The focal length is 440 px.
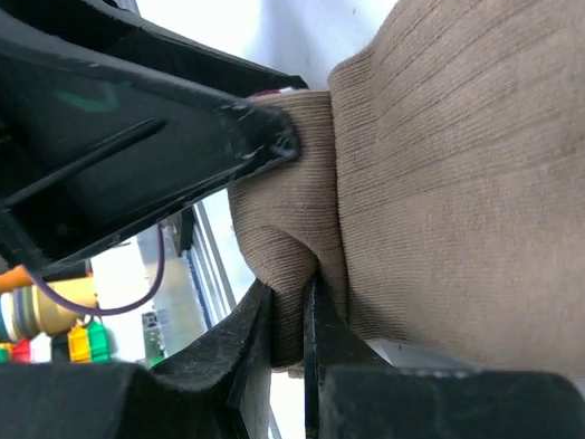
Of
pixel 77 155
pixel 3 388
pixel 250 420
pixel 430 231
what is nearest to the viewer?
pixel 3 388

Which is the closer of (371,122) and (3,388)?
(3,388)

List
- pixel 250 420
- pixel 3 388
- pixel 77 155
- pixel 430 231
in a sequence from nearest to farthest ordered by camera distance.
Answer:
pixel 3 388 < pixel 250 420 < pixel 430 231 < pixel 77 155

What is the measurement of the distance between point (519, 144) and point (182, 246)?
0.35 metres

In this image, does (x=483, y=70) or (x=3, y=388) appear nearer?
(x=3, y=388)

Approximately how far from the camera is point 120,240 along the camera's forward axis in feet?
0.42

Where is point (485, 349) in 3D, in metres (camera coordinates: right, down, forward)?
(0.041, 0.027, 0.090)

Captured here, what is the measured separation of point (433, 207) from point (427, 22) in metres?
0.04

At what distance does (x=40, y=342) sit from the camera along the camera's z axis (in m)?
1.76

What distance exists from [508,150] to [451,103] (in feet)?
0.05

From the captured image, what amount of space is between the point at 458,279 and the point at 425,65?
47 millimetres

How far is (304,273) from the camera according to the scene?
5.14 inches

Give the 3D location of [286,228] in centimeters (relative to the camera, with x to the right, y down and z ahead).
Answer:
(-0.2, 0.3, 12.7)

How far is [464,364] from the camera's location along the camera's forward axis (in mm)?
102

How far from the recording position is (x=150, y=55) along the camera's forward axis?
5.86 inches

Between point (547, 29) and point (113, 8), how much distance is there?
138 mm

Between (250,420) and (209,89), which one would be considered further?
(209,89)

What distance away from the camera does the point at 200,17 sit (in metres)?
0.25

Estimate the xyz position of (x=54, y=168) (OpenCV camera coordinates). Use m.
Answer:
(-0.068, -0.015, 0.127)

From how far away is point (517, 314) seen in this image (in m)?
0.08

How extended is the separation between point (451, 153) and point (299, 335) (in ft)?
0.16

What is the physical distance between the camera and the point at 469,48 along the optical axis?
0.08m

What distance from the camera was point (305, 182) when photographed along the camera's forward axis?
0.12m
